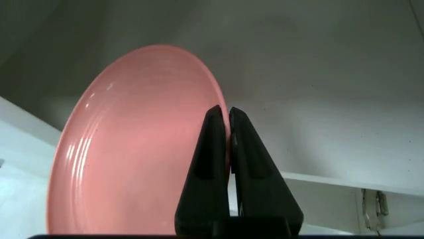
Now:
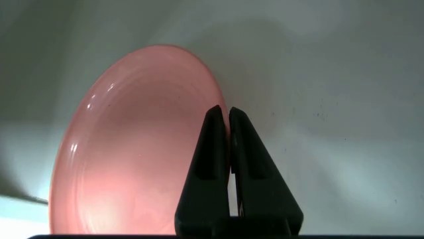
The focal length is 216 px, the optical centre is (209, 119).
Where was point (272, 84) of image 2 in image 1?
[278, 61]
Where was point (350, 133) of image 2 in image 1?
[332, 91]
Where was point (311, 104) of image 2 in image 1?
[306, 74]
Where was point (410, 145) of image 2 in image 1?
[370, 97]
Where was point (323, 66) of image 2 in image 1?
[315, 48]
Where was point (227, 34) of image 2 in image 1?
[243, 26]
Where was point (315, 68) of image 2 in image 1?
[310, 49]
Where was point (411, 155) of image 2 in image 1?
[370, 103]
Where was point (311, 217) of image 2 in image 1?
[305, 144]
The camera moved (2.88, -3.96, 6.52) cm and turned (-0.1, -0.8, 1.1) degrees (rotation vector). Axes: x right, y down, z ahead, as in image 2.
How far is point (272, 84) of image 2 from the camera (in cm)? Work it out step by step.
Same point in image 1: (278, 61)
Lens distortion: small
With the camera's turn undone = (278, 61) rotated by (0.1, 0.8, -1.1) degrees = (280, 59)
Disparity in y = 59 - 84 = -25 px
Pixels from centre = 59 - 119 = -60 px
Depth = (focal length * move down - pixels from centre * move ahead) / disparity = (216 * (-3.96) - (-60) * 6.52) / (-25) = (-855.36 - (-391.2)) / (-25) = -464.16 / (-25) = 18.6 cm
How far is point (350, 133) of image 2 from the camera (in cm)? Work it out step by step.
Same point in image 1: (332, 91)
Lens distortion: small
With the camera's turn undone = (332, 91) rotated by (0.1, 0.8, -1.1) degrees = (335, 88)
Disparity in y = 88 - 133 = -45 px
Pixels from centre = 88 - 119 = -31 px
Depth = (focal length * move down - pixels from centre * move ahead) / disparity = (216 * (-3.96) - (-31) * 6.52) / (-45) = (-855.36 - (-202.12)) / (-45) = -653.24 / (-45) = 14.5 cm
